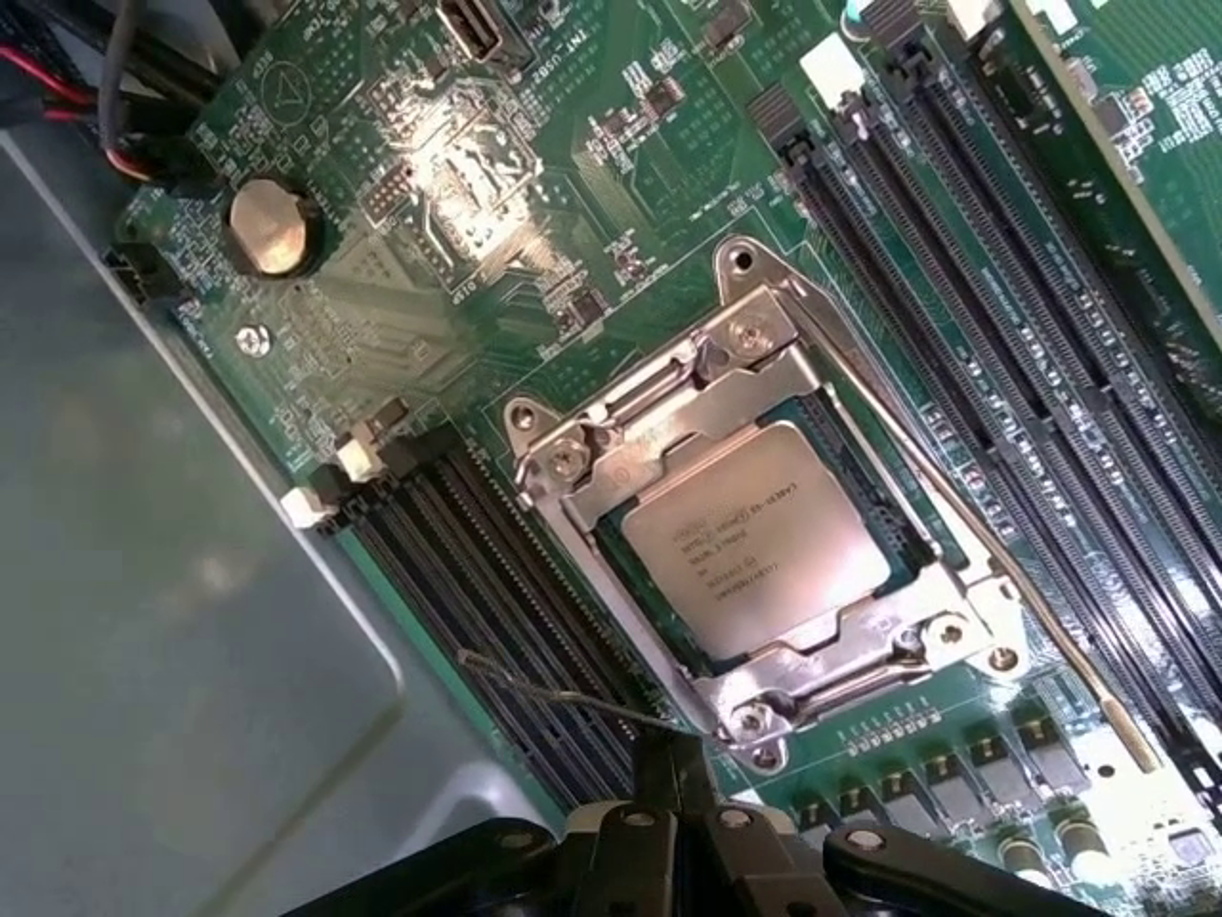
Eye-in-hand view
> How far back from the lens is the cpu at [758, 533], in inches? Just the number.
5.9
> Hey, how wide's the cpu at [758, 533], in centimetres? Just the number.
4.3
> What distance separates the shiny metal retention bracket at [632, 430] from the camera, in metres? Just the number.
0.154
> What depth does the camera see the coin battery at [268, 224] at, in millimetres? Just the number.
165
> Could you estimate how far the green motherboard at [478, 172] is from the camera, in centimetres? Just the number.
15.4
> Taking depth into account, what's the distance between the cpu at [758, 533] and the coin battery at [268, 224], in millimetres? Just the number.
126
